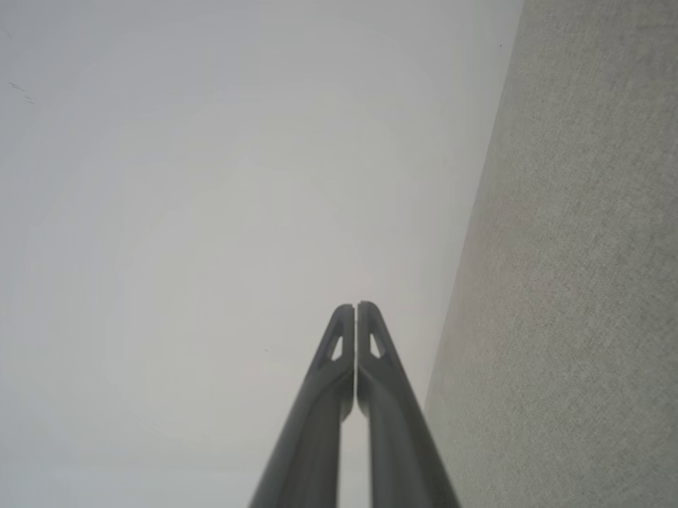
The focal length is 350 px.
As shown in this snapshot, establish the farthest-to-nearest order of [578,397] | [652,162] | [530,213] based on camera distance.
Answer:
[530,213]
[578,397]
[652,162]

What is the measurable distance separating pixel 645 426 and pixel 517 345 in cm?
11.6

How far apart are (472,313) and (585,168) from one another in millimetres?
216

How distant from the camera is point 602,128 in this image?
0.182m

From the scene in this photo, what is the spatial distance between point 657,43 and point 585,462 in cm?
21.7

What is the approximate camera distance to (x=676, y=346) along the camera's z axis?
0.136 m

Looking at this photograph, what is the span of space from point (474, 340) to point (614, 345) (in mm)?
198

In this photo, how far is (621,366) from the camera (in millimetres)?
164

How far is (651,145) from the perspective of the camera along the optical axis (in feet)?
0.491

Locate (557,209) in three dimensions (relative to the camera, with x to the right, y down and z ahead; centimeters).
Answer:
(14.2, -2.9, 22.2)

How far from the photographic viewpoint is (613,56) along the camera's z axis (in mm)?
176

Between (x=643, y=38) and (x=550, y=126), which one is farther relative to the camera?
(x=550, y=126)

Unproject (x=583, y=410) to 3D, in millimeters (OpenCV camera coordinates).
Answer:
(138, 89, 190)

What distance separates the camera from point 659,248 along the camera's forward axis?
0.144m

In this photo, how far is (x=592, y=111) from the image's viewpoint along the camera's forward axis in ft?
0.626

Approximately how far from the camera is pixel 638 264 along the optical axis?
15.6cm

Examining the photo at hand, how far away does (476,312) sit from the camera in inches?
14.28

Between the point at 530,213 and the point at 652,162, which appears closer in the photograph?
the point at 652,162

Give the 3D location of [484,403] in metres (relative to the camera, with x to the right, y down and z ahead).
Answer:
(0.139, 0.143, 0.329)

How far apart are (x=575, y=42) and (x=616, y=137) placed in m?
0.084

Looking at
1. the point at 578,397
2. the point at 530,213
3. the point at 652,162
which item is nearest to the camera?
the point at 652,162

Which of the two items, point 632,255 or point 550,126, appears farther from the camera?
point 550,126

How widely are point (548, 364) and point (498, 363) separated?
7.9cm
